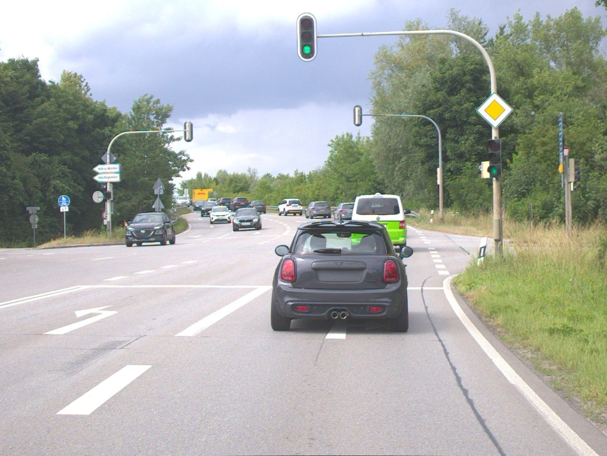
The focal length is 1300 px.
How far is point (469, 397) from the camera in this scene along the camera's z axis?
10.8 metres

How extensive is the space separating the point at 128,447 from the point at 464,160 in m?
72.3

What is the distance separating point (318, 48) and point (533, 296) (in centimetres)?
1029

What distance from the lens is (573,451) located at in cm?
839

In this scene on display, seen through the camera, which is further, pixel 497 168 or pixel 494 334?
pixel 497 168

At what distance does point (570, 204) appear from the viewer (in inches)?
2303

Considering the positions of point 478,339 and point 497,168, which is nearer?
point 478,339

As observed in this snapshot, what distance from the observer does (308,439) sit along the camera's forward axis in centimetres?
874

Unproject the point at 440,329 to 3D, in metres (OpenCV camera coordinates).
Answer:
(1.79, 1.32, 16.98)

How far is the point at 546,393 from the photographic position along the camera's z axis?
438 inches

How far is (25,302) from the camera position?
21.6 m

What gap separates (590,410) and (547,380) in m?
1.88

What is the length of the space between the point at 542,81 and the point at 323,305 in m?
66.1

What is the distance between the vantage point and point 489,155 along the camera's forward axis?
7859cm

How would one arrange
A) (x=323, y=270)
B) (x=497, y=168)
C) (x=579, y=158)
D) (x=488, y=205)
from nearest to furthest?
1. (x=323, y=270)
2. (x=579, y=158)
3. (x=488, y=205)
4. (x=497, y=168)

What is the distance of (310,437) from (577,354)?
4.70 metres

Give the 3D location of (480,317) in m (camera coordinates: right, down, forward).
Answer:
(2.57, 1.29, 18.82)

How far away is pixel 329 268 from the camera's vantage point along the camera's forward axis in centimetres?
1548

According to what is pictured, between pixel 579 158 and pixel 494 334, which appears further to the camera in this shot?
pixel 579 158

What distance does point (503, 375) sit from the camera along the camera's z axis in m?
12.3

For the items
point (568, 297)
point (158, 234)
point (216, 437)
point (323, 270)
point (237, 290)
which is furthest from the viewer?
point (158, 234)

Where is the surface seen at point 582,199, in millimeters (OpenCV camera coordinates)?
(10207, -1040, 47425)

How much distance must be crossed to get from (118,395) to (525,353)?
17.4 ft
